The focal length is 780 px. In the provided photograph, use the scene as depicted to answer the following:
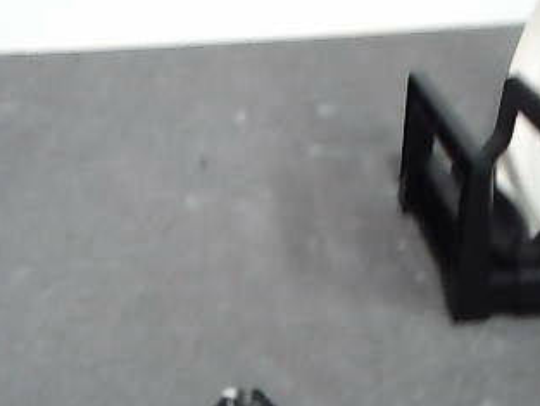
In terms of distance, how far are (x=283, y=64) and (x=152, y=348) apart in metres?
0.402

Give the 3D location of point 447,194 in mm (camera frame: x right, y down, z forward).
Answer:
(88, -4, 393)

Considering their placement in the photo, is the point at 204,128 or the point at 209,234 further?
the point at 204,128

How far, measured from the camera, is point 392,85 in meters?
0.645

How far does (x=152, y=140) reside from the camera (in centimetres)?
55.7

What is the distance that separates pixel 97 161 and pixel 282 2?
1.033ft

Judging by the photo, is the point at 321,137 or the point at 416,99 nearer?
the point at 416,99

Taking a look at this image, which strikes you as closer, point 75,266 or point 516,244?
point 516,244

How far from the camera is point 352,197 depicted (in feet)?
1.558

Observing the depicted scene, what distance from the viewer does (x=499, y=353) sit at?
1.123ft

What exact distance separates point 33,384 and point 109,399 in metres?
0.036

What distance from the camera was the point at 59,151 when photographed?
1.790ft

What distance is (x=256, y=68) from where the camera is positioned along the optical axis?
0.696 meters

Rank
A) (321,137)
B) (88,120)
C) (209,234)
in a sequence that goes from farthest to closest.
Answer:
(88,120), (321,137), (209,234)

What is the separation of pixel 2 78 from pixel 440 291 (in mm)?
464

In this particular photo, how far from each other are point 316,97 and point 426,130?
209 mm

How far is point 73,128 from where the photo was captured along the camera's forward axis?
581 mm

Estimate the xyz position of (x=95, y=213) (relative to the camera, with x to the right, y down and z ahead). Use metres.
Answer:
(-0.104, 0.006, 0.463)

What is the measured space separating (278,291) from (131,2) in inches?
17.88

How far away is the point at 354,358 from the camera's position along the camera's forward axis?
340mm

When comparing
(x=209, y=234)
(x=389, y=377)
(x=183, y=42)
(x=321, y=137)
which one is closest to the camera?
(x=389, y=377)

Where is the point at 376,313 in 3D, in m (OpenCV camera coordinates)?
(0.051, 0.052, 0.369)

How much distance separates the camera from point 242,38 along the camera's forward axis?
0.777m
